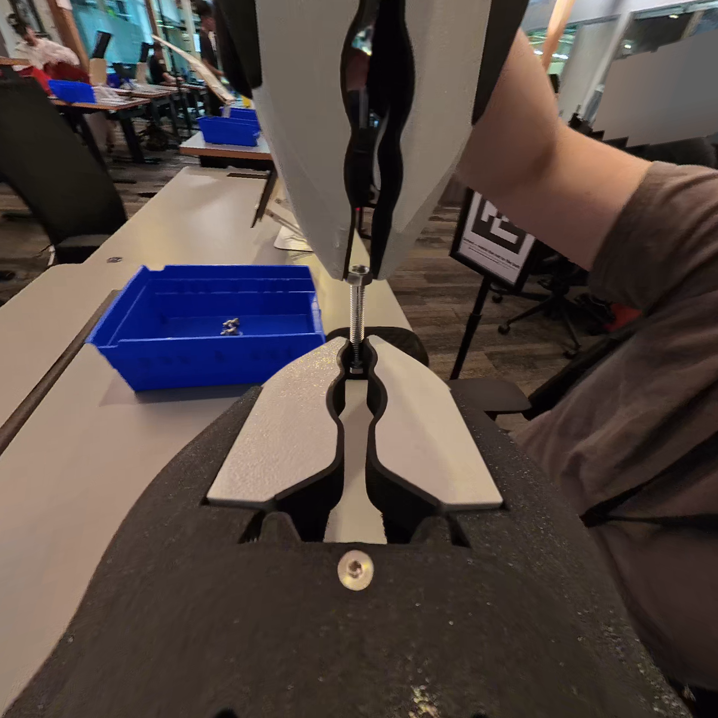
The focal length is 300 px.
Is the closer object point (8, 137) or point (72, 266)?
point (72, 266)

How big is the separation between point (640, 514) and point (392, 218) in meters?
0.40

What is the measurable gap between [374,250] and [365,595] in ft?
0.32

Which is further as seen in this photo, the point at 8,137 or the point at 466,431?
the point at 8,137

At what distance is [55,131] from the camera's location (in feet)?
3.61

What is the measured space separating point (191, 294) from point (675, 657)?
2.523 ft

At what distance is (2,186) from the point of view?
297.0cm

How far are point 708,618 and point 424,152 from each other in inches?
16.51

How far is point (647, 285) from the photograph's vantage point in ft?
0.98

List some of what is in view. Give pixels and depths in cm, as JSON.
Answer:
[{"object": "bolt", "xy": [356, 310], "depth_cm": 12.1}]

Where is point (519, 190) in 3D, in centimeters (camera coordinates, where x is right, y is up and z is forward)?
(16.6, 17.5, 31.2)

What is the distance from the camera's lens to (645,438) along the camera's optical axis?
305 millimetres

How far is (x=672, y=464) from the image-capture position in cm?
29.1

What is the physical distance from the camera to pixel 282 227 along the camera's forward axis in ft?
3.45

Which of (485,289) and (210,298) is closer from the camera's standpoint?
(210,298)

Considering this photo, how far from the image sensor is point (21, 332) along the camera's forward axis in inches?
19.87

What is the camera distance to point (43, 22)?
4.23 meters

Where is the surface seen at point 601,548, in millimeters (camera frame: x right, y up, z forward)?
(268, -210, 333)
